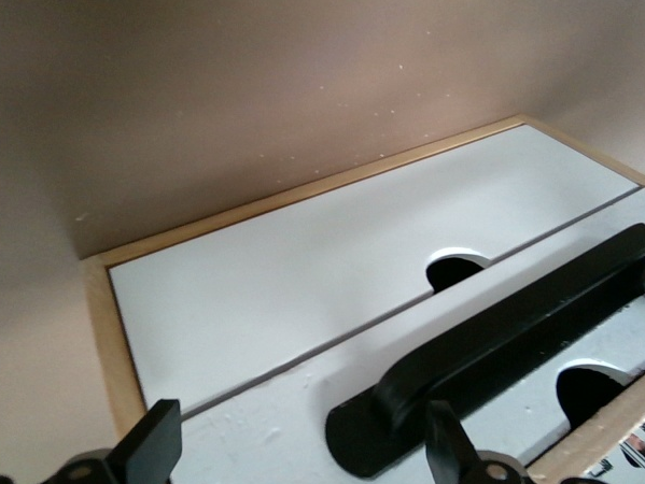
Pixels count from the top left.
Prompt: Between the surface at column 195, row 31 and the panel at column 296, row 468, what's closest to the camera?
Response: The panel at column 296, row 468 is closest.

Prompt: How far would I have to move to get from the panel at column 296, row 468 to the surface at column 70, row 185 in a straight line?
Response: roughly 164 millimetres

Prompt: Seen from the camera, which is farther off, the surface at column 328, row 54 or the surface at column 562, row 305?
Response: The surface at column 328, row 54 lies farther out.

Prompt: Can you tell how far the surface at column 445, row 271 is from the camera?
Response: Maybe 234 millimetres.

